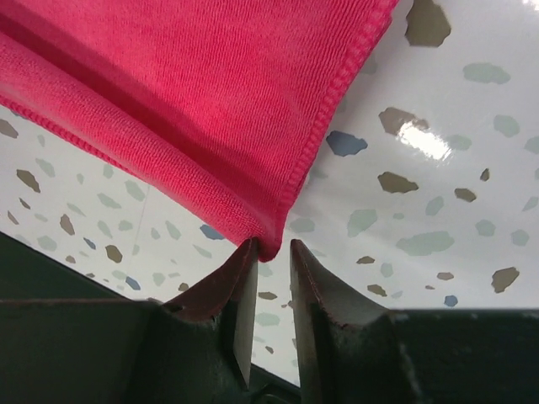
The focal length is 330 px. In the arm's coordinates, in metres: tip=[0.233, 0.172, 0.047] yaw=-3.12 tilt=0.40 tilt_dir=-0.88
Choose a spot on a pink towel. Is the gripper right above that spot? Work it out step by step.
Pink towel: pixel (208, 97)
Where the gripper would land: (276, 238)
Gap right in the picture ≈ -0.037 m
Gap up in the picture ≈ 0.057 m
Picture right, in the arm's axes = (cos(yaw), sin(yaw)) = (cos(-3.12), sin(-3.12)) = (-1.000, -0.022)
Picture up, in the arm's axes = (-sin(yaw), cos(yaw)) = (0.022, -1.000)
Move = gap right * picture right + gap up * picture up = -0.037 * (-1.000, -0.022) + 0.057 * (0.022, -1.000) = (0.038, -0.056) m
Goal = tip + move = (0.233, 0.172) + (0.038, -0.056) = (0.271, 0.116) m
Distance to move = sqrt(0.038^2 + (-0.056)^2) = 0.068 m
Lined up (within 0.02 m)? 0.068 >= 0.02, so no
